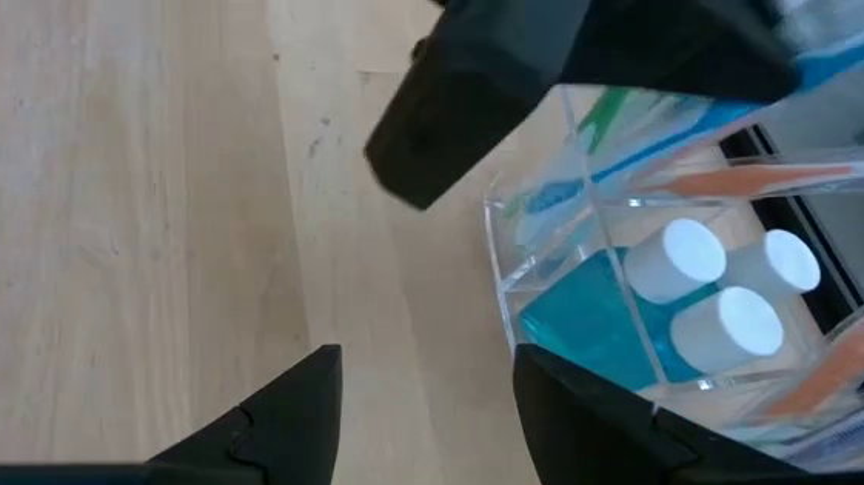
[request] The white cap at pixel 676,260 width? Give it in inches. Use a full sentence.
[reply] The span of the white cap at pixel 676,260 from edge to edge is 0.8 in.
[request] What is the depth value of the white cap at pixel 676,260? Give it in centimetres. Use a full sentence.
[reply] From the viewpoint of this photo, the white cap at pixel 676,260 is 15.2 cm away.
